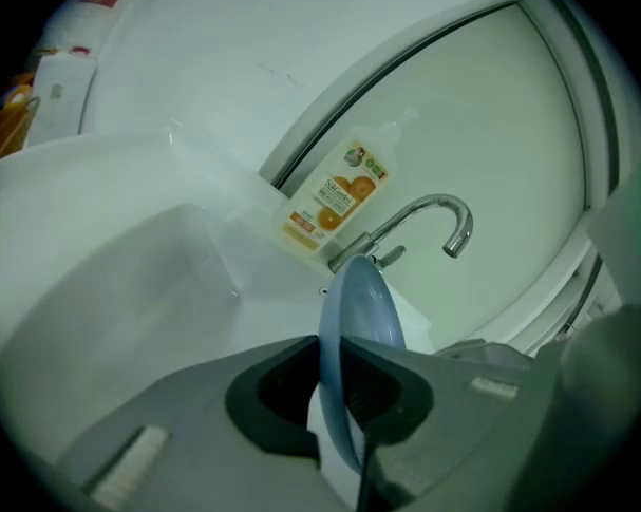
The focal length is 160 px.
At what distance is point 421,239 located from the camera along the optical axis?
0.471 metres

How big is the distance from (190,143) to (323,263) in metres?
0.387

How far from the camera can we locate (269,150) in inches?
10.63

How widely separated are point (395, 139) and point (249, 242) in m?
0.281

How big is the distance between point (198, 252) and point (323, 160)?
24.6cm

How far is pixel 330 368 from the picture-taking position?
0.089 m

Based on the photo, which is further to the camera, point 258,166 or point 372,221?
point 372,221

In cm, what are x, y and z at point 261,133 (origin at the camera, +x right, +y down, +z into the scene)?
(-11.5, -23.8, 25.4)

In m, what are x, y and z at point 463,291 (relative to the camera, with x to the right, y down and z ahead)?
(0.592, 0.151, 0.522)

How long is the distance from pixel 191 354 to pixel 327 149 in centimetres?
53.2

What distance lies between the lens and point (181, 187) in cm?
18.6

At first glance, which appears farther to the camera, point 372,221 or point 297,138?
point 372,221

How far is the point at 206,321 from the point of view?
0.715 feet

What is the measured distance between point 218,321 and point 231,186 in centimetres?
24.6

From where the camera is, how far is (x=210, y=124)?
237mm

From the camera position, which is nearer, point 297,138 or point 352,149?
point 352,149

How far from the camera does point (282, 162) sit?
0.379 meters

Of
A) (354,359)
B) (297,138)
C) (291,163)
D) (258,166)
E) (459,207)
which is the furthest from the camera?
(291,163)

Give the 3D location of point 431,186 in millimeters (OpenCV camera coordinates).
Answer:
(331, -209, 396)

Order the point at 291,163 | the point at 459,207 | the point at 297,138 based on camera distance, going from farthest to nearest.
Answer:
the point at 291,163 > the point at 297,138 > the point at 459,207

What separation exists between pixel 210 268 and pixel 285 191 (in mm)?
301

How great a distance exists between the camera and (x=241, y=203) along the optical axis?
10.33 inches

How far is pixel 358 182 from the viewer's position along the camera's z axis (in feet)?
0.704
